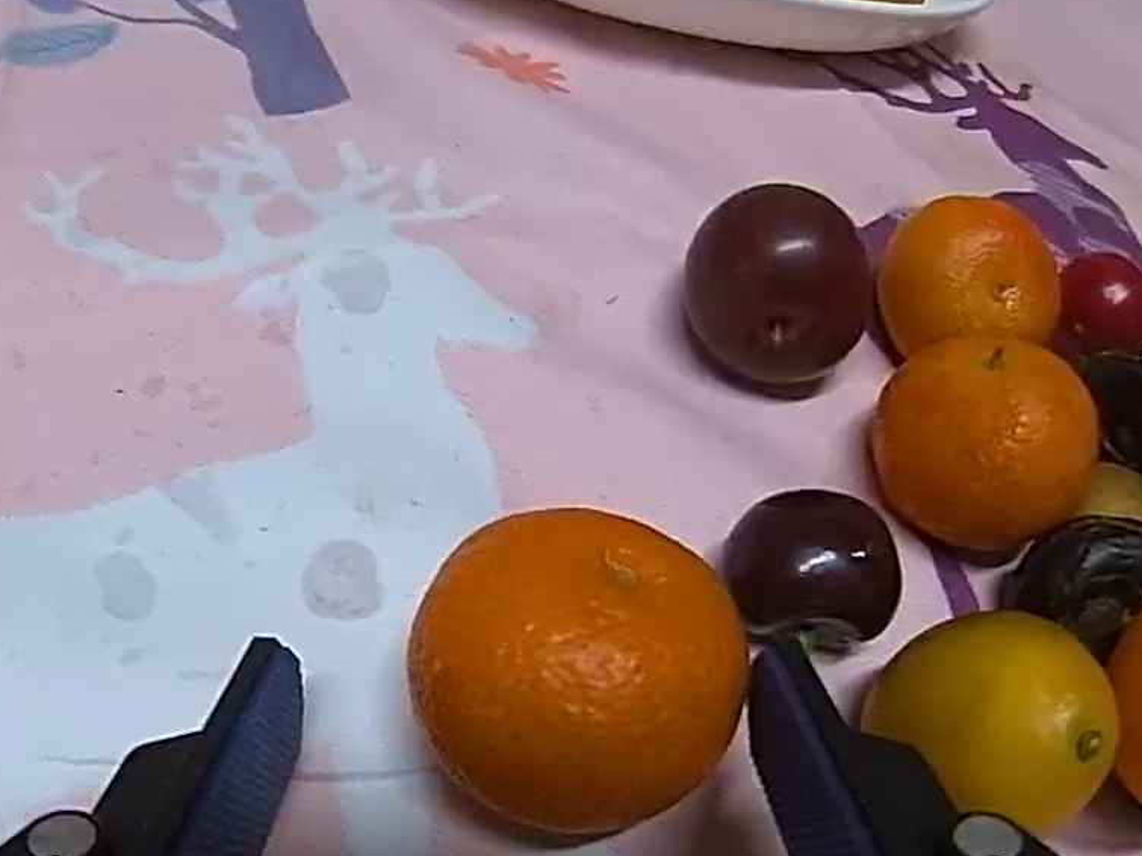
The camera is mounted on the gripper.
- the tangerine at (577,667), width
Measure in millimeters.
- 43 mm wide.
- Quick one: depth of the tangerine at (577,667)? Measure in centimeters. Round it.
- Depth: 10 cm.
